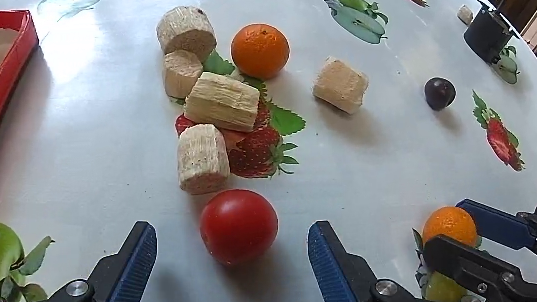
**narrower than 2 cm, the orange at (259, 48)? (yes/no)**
no

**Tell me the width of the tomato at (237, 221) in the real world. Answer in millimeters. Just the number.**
32

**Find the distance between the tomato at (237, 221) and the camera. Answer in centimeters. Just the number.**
11.6

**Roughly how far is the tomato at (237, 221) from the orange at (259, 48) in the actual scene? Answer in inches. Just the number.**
4.2

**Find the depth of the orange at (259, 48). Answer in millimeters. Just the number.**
175

